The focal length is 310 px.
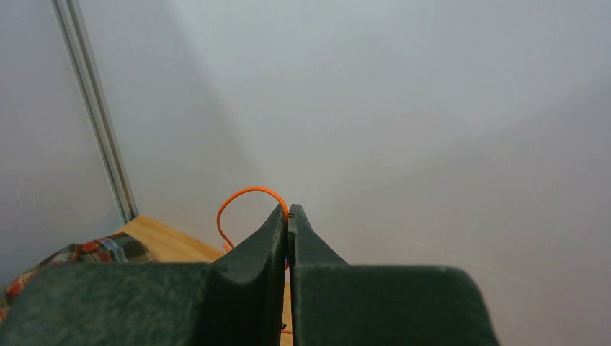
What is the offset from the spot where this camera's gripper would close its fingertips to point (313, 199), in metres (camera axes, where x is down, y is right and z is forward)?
(0.030, 0.024, 0.396)

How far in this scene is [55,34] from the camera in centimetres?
57.1

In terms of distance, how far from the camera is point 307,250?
0.09 meters

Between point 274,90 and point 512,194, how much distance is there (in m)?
0.36

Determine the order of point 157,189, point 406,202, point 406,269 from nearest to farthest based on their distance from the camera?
point 406,269
point 406,202
point 157,189

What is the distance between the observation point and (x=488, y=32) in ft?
1.07

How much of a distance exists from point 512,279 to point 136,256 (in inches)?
27.64

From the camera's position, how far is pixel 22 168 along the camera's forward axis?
23.14 inches

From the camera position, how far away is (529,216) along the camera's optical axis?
398 mm

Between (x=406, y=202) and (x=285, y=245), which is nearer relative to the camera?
(x=285, y=245)

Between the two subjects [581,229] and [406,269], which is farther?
[581,229]

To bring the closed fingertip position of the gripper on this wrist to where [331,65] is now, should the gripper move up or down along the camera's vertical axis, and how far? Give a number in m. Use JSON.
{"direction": "up", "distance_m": 0.162}

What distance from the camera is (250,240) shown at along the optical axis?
0.10 m

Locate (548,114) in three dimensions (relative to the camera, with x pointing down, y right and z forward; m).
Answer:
(-0.062, 0.271, 0.338)

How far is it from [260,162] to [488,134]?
0.35m

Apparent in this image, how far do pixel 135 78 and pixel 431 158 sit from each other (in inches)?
21.85

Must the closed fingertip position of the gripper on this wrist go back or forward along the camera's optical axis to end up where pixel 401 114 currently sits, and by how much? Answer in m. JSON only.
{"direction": "forward", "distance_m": 0.260}

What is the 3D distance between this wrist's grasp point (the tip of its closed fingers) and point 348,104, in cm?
31.5

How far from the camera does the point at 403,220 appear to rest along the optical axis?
48.4 cm

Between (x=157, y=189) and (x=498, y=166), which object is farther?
(x=157, y=189)

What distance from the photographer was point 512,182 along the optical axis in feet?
1.27

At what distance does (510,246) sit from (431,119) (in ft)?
0.70

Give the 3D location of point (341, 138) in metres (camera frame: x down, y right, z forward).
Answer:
(-0.050, 0.058, 0.465)

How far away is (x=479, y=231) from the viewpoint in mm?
437

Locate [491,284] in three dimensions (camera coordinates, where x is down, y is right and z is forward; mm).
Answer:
(173, 287, 468)

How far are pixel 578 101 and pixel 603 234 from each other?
174mm

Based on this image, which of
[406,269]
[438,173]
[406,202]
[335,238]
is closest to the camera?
[406,269]
